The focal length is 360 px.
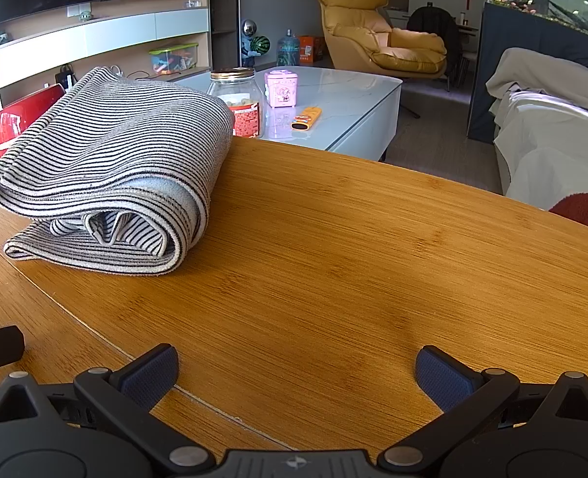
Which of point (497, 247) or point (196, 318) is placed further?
point (497, 247)

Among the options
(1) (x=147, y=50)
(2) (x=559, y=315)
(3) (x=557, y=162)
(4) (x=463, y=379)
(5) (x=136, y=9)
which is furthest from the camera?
(1) (x=147, y=50)

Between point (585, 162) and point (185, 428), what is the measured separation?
93.7 cm

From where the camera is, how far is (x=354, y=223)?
0.24 meters

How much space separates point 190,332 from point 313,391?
0.07 m

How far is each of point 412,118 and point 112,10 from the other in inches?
82.22

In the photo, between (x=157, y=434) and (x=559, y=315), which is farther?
(x=559, y=315)

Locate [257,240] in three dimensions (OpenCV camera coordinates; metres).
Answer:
(-0.023, 0.001, 0.226)

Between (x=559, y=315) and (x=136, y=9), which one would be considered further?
(x=136, y=9)

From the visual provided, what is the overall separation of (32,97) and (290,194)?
831 millimetres

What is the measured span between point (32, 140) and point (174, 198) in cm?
12.8

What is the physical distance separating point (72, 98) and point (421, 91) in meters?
3.35

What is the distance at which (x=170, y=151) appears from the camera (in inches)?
7.83

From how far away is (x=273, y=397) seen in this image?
13.7 cm

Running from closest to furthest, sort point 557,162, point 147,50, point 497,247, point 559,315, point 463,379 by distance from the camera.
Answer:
point 463,379
point 559,315
point 497,247
point 557,162
point 147,50

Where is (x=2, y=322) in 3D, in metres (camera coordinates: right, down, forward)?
(-0.174, 0.046, 0.162)

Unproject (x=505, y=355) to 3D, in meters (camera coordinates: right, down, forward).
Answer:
(0.104, 0.055, 0.151)

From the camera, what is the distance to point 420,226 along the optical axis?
0.24 metres

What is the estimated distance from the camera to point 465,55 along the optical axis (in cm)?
337.4

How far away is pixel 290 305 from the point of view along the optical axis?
0.592 feet

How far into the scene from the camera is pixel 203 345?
15.8cm

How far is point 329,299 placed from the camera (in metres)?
0.18

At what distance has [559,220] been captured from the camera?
256 mm
